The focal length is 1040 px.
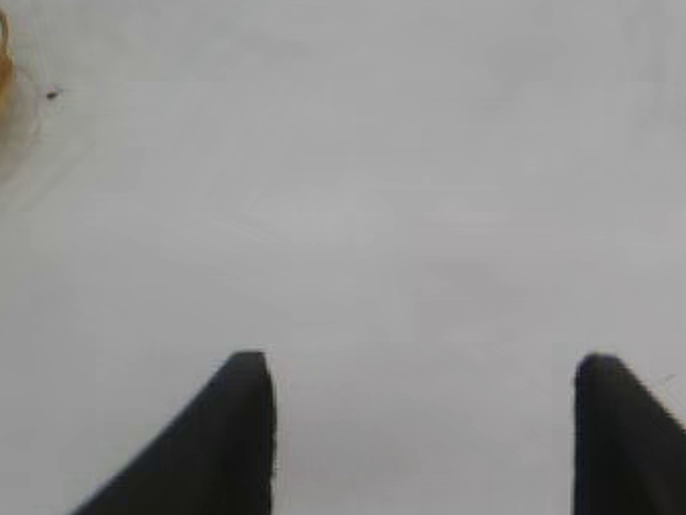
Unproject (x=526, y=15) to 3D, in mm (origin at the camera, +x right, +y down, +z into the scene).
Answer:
(82, -109, 459)

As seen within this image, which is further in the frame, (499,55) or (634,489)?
(499,55)

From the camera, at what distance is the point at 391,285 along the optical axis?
1.281 ft

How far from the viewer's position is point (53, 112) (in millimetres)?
443

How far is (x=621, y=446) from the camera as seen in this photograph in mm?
98

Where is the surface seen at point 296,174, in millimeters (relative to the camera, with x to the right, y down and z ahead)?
(-19, -34, 420)

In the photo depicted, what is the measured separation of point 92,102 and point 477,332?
19.1 cm

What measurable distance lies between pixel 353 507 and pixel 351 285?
0.083 metres

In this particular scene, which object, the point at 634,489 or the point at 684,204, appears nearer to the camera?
the point at 634,489

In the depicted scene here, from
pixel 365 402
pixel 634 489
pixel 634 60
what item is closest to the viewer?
pixel 634 489

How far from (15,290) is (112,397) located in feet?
0.198

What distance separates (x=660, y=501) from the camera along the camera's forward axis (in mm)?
89

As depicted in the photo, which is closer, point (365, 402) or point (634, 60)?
point (365, 402)

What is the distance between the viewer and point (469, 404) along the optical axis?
36.3cm

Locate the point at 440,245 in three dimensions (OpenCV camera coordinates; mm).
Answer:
(37, -5, 398)

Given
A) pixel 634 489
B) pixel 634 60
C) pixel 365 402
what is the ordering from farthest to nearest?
pixel 634 60
pixel 365 402
pixel 634 489

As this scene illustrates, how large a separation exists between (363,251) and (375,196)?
26mm

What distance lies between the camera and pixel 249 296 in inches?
15.41

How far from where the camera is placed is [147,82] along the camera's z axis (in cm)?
44.9

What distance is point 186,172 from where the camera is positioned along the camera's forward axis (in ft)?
1.389

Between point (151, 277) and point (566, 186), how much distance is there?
0.164 m

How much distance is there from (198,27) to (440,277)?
0.167m

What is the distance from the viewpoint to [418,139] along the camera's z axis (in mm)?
425
